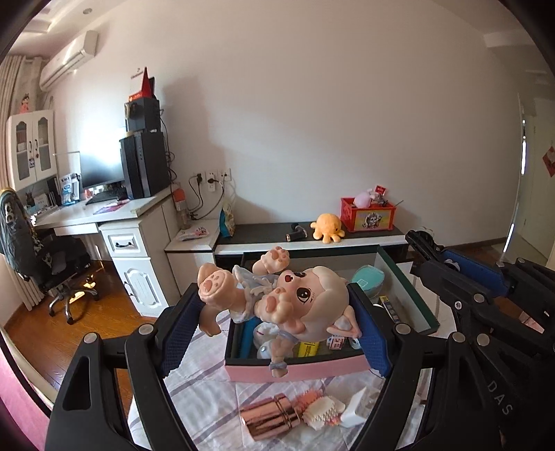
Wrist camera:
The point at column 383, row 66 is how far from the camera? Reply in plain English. The depth is 1029 mm.
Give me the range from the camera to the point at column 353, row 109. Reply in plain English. I'd say 1172 mm.
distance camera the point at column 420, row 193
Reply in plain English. It's roughly 1391 mm from the lens.
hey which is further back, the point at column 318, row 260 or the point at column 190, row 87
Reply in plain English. My answer is the point at column 190, row 87.
